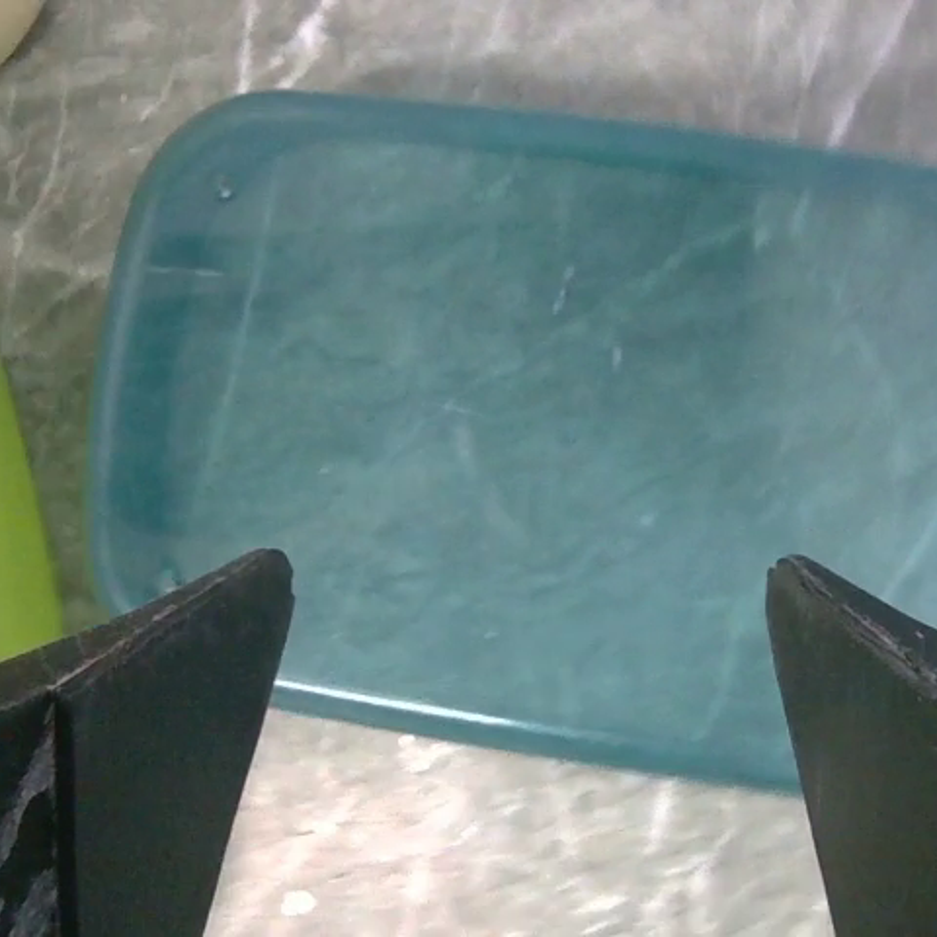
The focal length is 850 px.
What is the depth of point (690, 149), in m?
0.343
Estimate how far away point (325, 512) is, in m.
0.353
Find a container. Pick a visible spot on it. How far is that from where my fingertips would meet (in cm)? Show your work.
Where the fingertips would meet: at (529, 571), depth: about 14.9 cm
Container: at (549, 362), depth: about 34.7 cm
Ahead = object depth - fingertip depth = 34.7 - 14.9 = 19.8 cm
Right of the fingertips: about 0.1 cm
Down from the fingertips: about -6.1 cm
Straight-line distance = sqrt(ahead^2 + right^2 + down^2) = sqrt(19.8^2 + 0.1^2 + (-6.1)^2) = 20.7 cm
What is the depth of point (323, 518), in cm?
35.3
